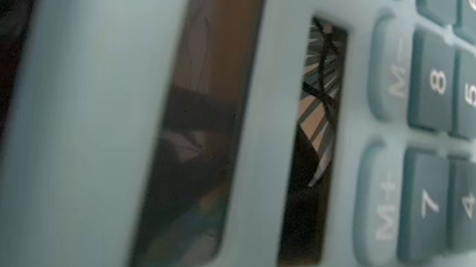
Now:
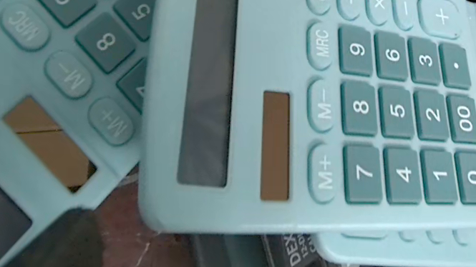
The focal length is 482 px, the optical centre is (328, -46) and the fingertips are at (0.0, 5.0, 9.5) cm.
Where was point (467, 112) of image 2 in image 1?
out of view
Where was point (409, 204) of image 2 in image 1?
[463, 250]
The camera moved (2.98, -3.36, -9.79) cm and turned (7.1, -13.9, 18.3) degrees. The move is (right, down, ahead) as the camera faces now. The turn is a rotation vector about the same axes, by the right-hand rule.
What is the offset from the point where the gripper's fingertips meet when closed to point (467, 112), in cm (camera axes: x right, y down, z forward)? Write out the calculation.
In image 1: out of view, so can't triangulate
Depth ≈ 20.7 cm
Right of the camera ≈ 5.9 cm
Down from the camera ≈ 6.4 cm
From the fingertips = (right, down, depth) − fingertips = (5.9, 6.4, 20.7) − (0.0, 5.0, 9.5) = (5.9, 1.4, 11.2) cm
Would closing now pinch that exact spot? no
